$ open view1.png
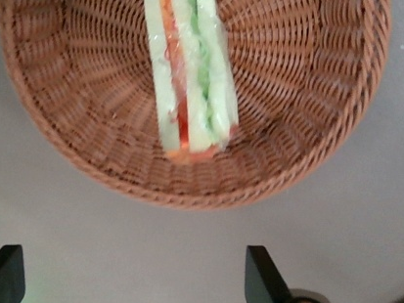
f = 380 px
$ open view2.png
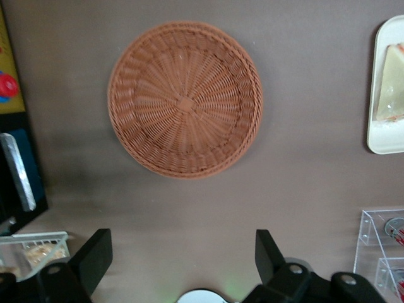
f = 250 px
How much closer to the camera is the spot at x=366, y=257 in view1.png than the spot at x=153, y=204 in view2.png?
16.0 cm
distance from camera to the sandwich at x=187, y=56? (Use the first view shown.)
Roughly 24.9 cm
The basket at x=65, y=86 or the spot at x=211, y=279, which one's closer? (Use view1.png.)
The basket at x=65, y=86
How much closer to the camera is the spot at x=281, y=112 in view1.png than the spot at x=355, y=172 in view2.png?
20.1 cm
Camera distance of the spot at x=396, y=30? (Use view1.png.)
Roughly 30.8 cm
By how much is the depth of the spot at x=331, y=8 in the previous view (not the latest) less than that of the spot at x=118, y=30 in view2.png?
18.5 cm
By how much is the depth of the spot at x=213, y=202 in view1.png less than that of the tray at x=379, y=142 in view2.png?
17.4 cm
